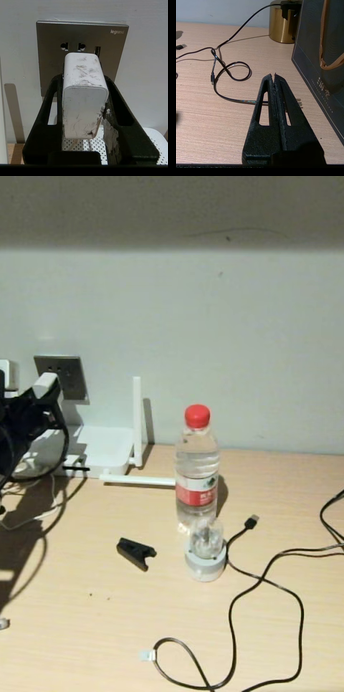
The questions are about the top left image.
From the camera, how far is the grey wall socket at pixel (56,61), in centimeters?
Roughly 16.1 centimeters.
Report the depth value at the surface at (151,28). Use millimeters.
Its depth is about 164 millimeters.
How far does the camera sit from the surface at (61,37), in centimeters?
Roughly 14.8 centimeters from the viewpoint.
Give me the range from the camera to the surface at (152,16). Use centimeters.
Close to 15.8 centimeters.
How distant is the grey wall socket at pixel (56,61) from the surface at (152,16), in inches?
Roughly 4.2 inches in a straight line.
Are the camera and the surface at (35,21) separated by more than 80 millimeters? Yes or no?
Yes
